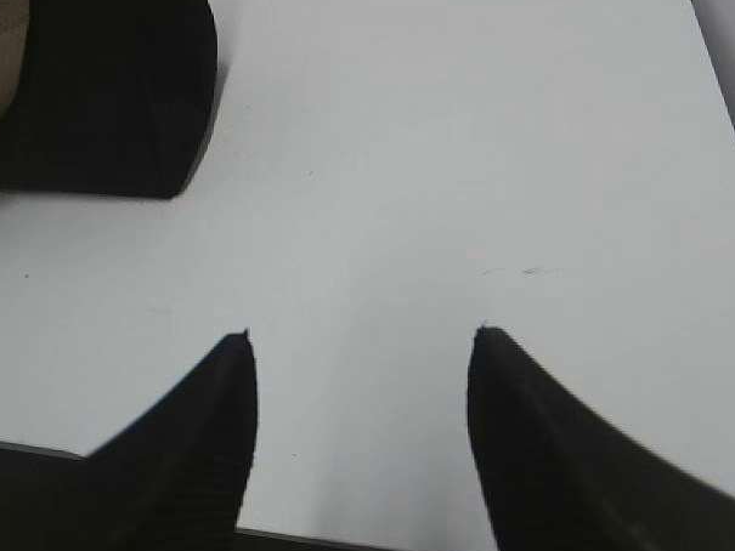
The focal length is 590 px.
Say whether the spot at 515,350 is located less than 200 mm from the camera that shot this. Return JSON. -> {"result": true}
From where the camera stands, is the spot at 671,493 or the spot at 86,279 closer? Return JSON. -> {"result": "spot at 671,493"}
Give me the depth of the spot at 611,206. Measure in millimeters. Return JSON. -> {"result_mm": 417}
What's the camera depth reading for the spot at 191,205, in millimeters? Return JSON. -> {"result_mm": 404}
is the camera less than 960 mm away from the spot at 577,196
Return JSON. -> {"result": true}
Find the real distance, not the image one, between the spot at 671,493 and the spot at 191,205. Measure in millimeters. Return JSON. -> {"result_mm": 376}
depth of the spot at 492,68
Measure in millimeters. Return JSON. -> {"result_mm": 486}
